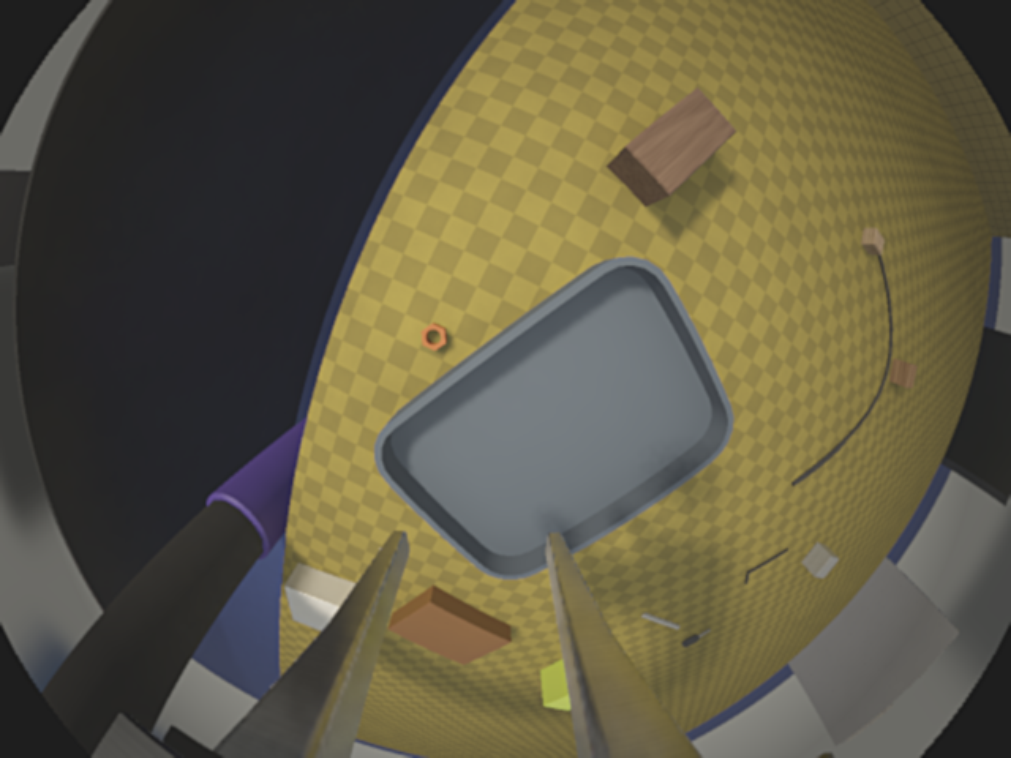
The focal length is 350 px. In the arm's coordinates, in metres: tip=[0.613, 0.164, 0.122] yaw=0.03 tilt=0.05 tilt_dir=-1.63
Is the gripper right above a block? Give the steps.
Block: pixel (672, 149)
Where the gripper would land: (488, 417)
Offset right in the picture ≈ 0.116 m
Offset up in the picture ≈ 0.187 m
Picture right, in the arm's axes = (cos(yaw), sin(yaw)) = (cos(0.03), sin(0.03)) = (1.000, 0.030)
Picture up, in the arm's axes = (-sin(yaw), cos(yaw)) = (-0.030, 1.000)
Move = offset right · picture right + offset up · picture up = 0.116 · (1.000, 0.030) + 0.187 · (-0.030, 1.000) = (0.110, 0.190) m
Goal = tip + move = (0.613, 0.164) + (0.110, 0.190) = (0.723, 0.354) m
Distance to move = √(0.110² + 0.190²) = 0.220 m
Lined up (within 0.02 m)? 0.220 ≥ 0.02, so no
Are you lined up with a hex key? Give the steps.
Hex key: pixel (763, 564)
Where the gripper would land: (488, 417)
Offset right in the picture ≈ 0.339 m
Offset up in the picture ≈ -0.216 m
Picture right, in the arm's axes = (cos(yaw), sin(yaw)) = (cos(0.03), sin(0.03)) = (1.000, 0.030)
Picture up, in the arm's axes = (-sin(yaw), cos(yaw)) = (-0.030, 1.000)
Move = offset right · picture right + offset up · picture up = 0.339 · (1.000, 0.030) + (-0.216) · (-0.030, 1.000) = (0.345, -0.206) m
Goal = tip + move = (0.613, 0.164) + (0.345, -0.206) = (0.958, -0.042) m
Distance to move = √(0.345² + (-0.206)²) = 0.402 m
Lined up (within 0.02 m)? 0.402 ≥ 0.02, so no
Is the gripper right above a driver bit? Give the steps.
Driver bit: pixel (659, 619)
Where the gripper would land: (488, 417)
Offset right in the picture ≈ 0.200 m
Offset up in the picture ≈ -0.276 m
Picture right, in the arm's axes = (cos(yaw), sin(yaw)) = (cos(0.03), sin(0.03)) = (1.000, 0.030)
Picture up, in the arm's axes = (-sin(yaw), cos(yaw)) = (-0.030, 1.000)
Move = offset right · picture right + offset up · picture up = 0.200 · (1.000, 0.030) + (-0.276) · (-0.030, 1.000) = (0.208, -0.270) m
Goal = tip + move = (0.613, 0.164) + (0.208, -0.270) = (0.821, -0.106) m
Distance to move = √(0.208² + (-0.270)²) = 0.341 m
Lined up (within 0.02 m)? 0.341 ≥ 0.02, so no
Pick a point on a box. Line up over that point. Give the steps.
Box: pixel (449, 626)
Where the gripper would land: (488, 417)
Offset right in the picture ≈ -0.045 m
Offset up in the picture ≈ -0.225 m
Picture right, in the arm's axes = (cos(yaw), sin(yaw)) = (cos(0.03), sin(0.03)) = (1.000, 0.030)
Picture up, in the arm's axes = (-sin(yaw), cos(yaw)) = (-0.030, 1.000)
Move = offset right · picture right + offset up · picture up = -0.045 · (1.000, 0.030) + (-0.225) · (-0.030, 1.000) = (-0.038, -0.226) m
Goal = tip + move = (0.613, 0.164) + (-0.038, -0.226) = (0.575, -0.062) m
Distance to move = √((-0.038)² + (-0.226)²) = 0.229 m
Already lined up (within 0.02 m)? 0.229 ≥ 0.02, so no
